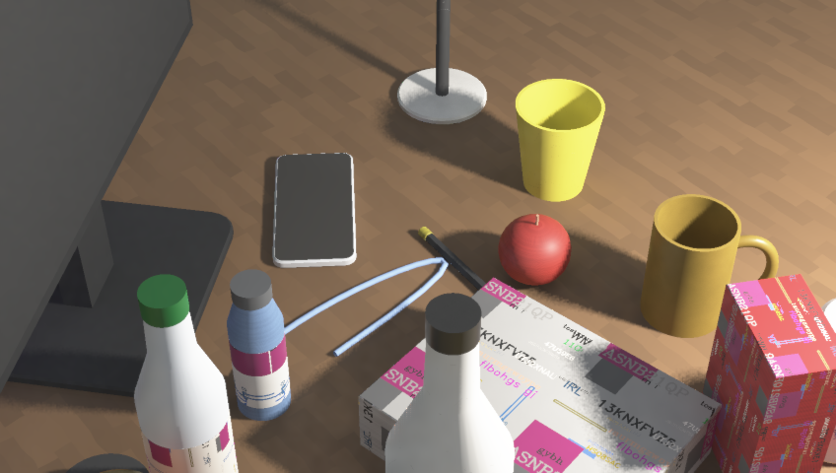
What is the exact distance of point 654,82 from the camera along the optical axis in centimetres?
136.9

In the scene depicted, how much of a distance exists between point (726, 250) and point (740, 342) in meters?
0.132

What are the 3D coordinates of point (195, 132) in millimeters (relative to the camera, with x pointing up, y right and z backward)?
(103, -220, -1305)

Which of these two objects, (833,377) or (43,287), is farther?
(43,287)

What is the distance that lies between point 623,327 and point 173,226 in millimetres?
410

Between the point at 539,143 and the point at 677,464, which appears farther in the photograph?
the point at 539,143

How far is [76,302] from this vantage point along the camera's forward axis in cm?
110.8

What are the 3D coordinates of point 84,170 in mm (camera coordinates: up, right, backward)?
(51, -261, -1032)

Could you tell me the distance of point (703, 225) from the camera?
3.606 ft

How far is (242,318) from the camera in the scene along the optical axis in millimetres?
966

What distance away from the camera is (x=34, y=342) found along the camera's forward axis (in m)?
1.081

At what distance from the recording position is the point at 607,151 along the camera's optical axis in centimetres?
128.4

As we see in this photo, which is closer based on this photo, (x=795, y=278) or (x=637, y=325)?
(x=795, y=278)

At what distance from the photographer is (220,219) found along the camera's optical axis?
3.918 feet

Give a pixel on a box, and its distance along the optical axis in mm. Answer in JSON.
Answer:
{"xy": [561, 396], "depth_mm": 976}

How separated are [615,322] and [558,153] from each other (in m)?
0.167

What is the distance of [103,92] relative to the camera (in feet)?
3.456

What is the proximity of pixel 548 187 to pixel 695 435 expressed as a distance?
0.334m
